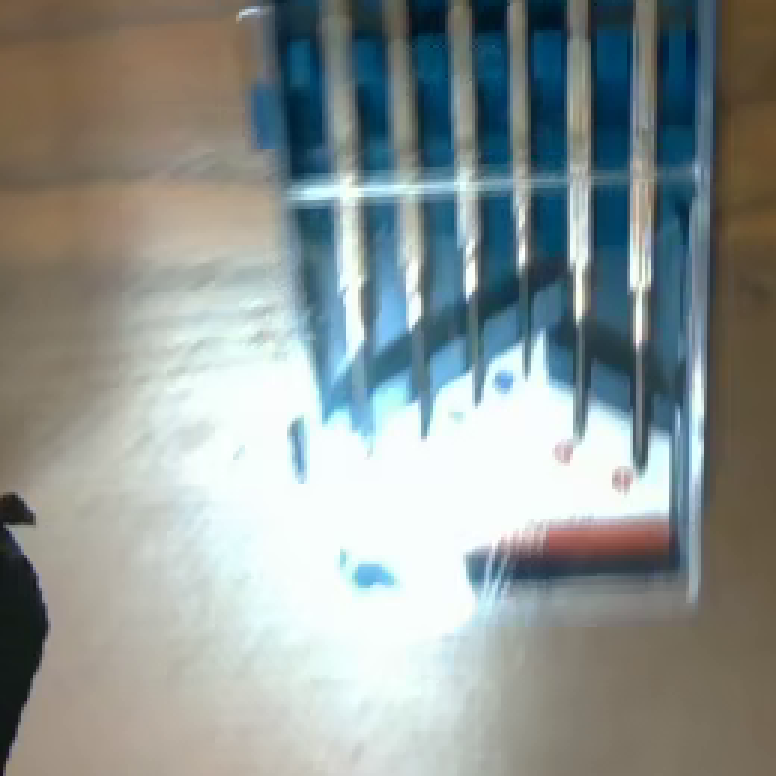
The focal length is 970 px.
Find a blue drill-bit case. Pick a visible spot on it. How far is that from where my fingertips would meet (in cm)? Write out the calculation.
Where the fingertips would meet: pixel (490, 608), depth ≈ 9.5 cm
Blue drill-bit case: pixel (485, 511), depth ≈ 19.4 cm
Ahead = object depth − fingertip depth = 19.4 − 9.5 = 9.9 cm
Right of the fingertips ≈ -0.1 cm
Down from the fingertips ≈ 1.7 cm
Distance = √(ahead² + right² + down²) = √(9.9² + (-0.1)² + 1.7²) = 10.0 cm
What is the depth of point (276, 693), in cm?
20.9
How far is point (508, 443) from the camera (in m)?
0.188
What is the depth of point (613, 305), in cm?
17.4
